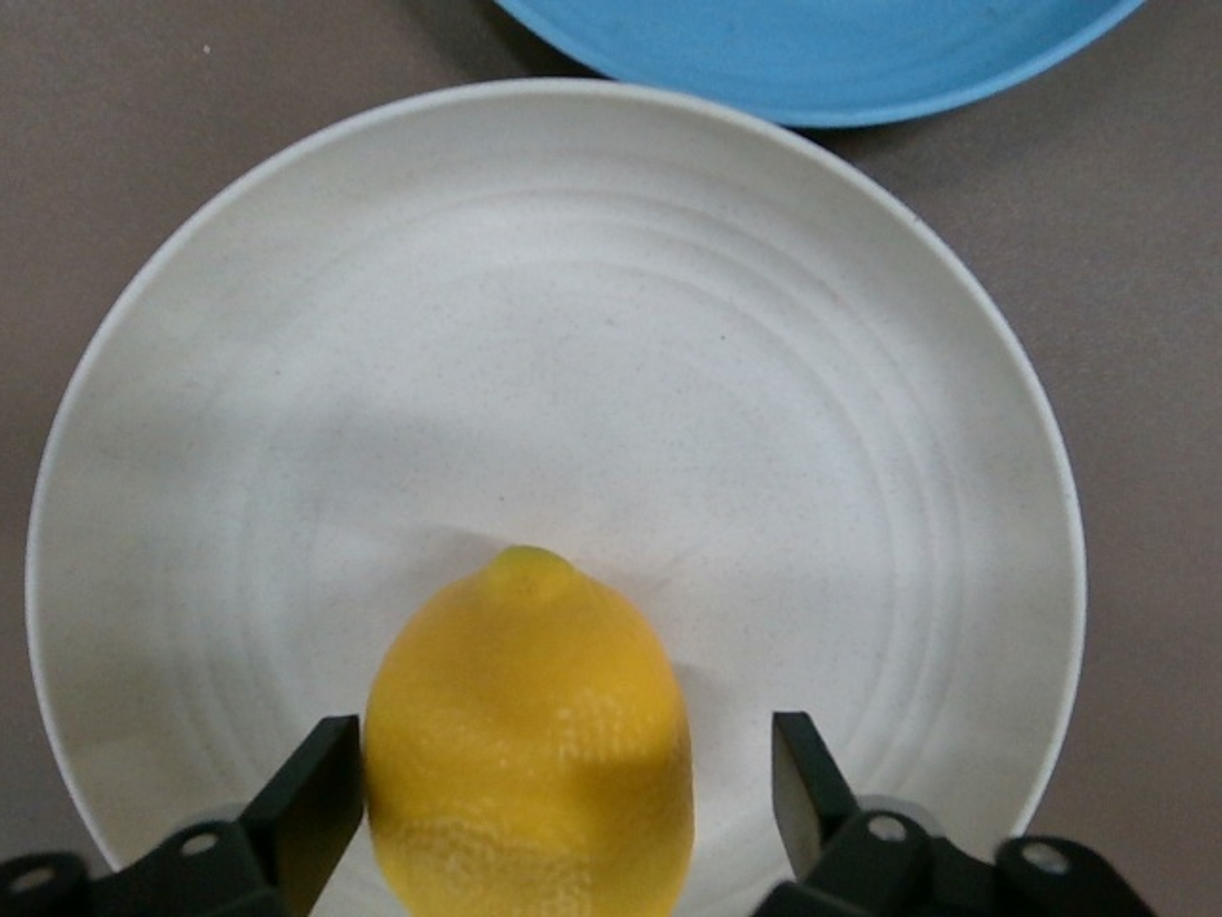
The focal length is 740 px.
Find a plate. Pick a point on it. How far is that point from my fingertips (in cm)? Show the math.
Where the fingertips would meet: at (567, 730), depth: about 16.4 cm
Plate: at (600, 323), depth: about 17.3 cm
Forward = object depth - fingertip depth = 17.3 - 16.4 = 0.9 cm
Right of the fingertips: about 0.7 cm
Down from the fingertips: about -9.2 cm
Distance = sqrt(forward^2 + right^2 + down^2) = sqrt(0.9^2 + 0.7^2 + (-9.2)^2) = 9.3 cm
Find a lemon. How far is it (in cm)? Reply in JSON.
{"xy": [527, 746], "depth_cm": 13.1}
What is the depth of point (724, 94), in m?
0.157
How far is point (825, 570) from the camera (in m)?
0.180
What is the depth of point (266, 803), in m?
0.117
